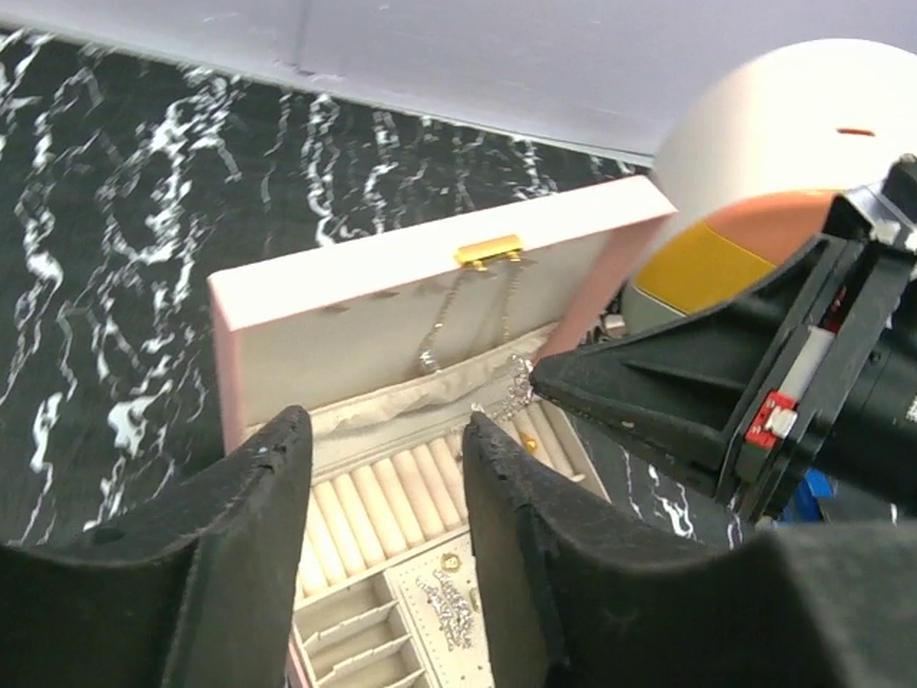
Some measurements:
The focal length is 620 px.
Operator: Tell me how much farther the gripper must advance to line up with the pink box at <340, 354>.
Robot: 11.5 cm
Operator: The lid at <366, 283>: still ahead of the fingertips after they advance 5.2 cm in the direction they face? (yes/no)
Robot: Yes
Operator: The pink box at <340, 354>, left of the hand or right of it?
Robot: Left
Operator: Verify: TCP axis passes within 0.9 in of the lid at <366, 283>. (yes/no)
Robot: No
